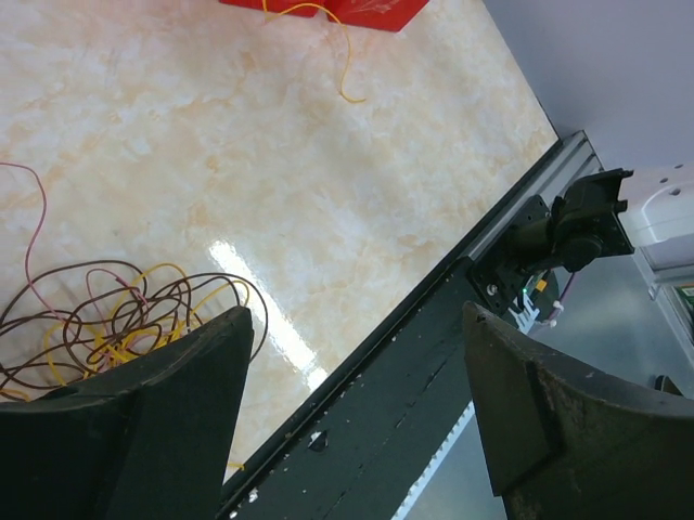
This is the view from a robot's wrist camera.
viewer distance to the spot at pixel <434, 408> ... 42.6 cm.
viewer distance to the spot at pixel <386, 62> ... 49.3 cm.
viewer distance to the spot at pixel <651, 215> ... 38.6 cm.
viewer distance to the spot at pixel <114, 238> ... 30.6 cm.
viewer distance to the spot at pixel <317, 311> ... 38.4 cm.
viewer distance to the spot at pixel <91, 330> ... 28.6 cm.
